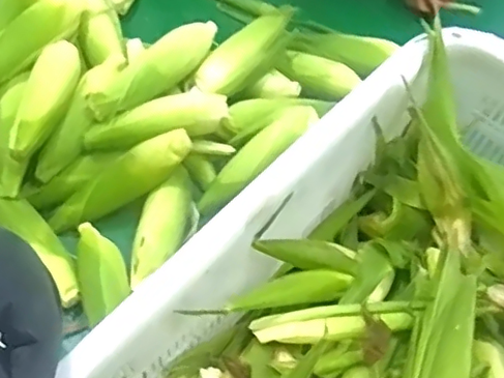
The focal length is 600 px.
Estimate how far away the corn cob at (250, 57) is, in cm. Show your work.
Edges: (200, 89), (295, 10)
Physical size ≈ 20.5 cm
Size in pixels = √((295 - 200)² + (89 - 10)²) = 124 px
Distance from the camera = focal length × physical size / size in pixels = 600 × 20.5 / 124 = 99.2 cm
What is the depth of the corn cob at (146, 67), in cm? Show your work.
Edges: (92, 112), (216, 29)
Physical size ≈ 23.2 cm
Size in pixels = √((216 - 92)² + (112 - 29)²) = 149 px
Distance from the camera = focal length × physical size / size in pixels = 600 × 23.2 / 149 = 93.4 cm
